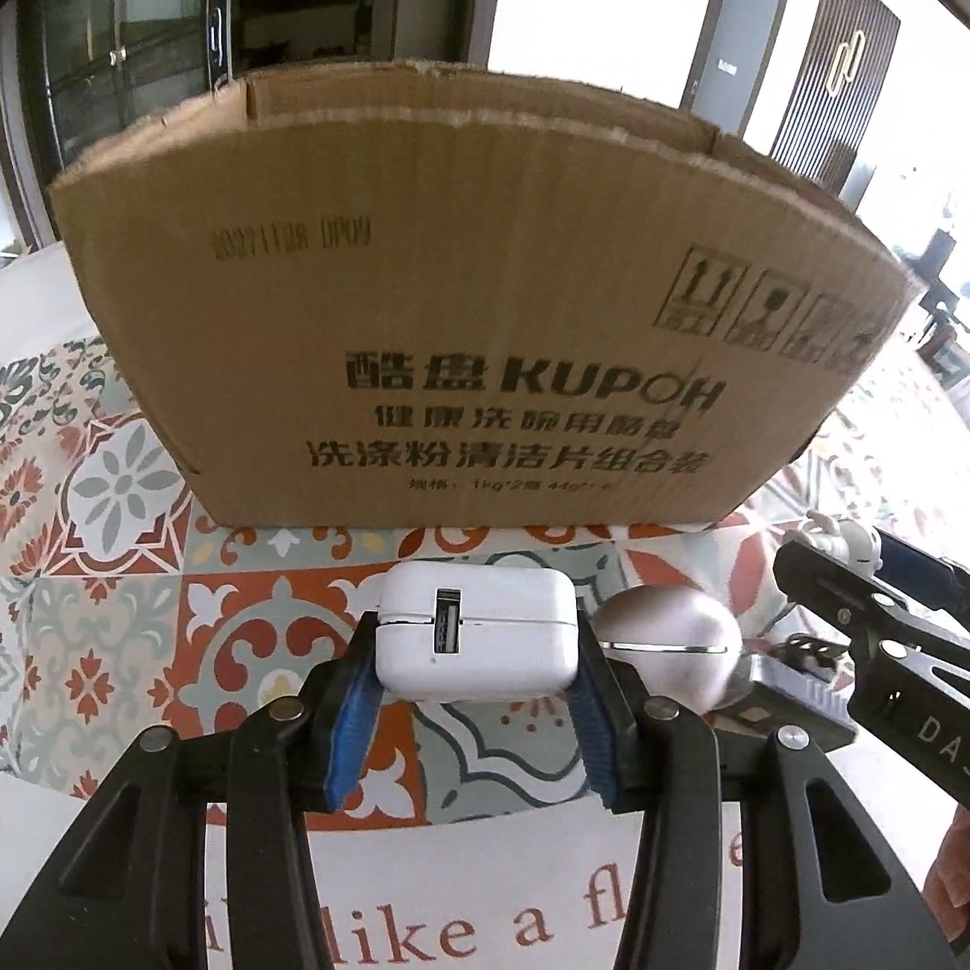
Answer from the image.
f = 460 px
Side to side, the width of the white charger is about 0.029 m.
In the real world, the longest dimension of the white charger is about 0.043 m.
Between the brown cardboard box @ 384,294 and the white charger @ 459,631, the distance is 0.071 m.
